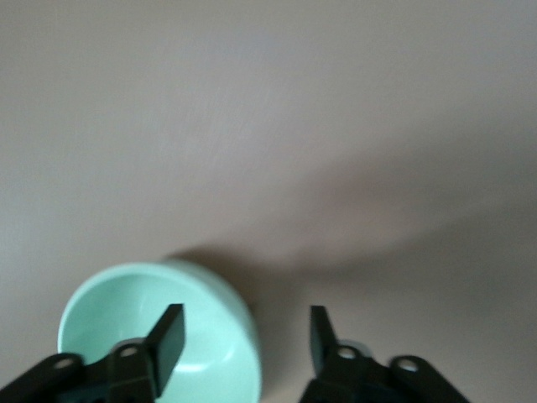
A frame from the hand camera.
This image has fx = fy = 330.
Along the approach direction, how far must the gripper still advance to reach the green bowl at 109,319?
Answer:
The along-axis distance from the fingertips to the green bowl at 109,319 works out to 2.6 in.
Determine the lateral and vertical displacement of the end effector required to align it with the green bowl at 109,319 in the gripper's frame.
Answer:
The alignment correction needed for the green bowl at 109,319 in the gripper's own frame is 4.1 in left and 1.3 in down.
